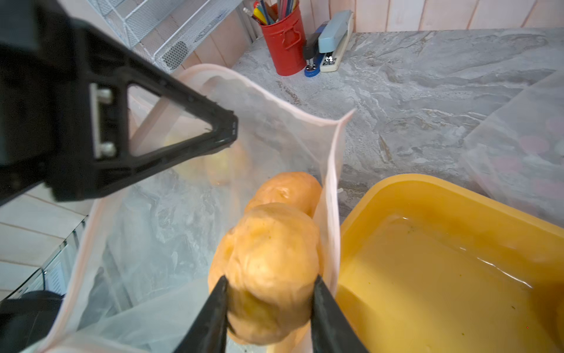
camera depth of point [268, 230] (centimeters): 8
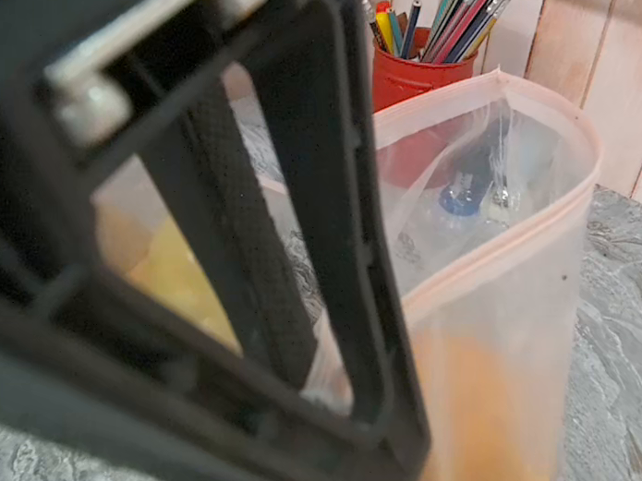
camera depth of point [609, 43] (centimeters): 57
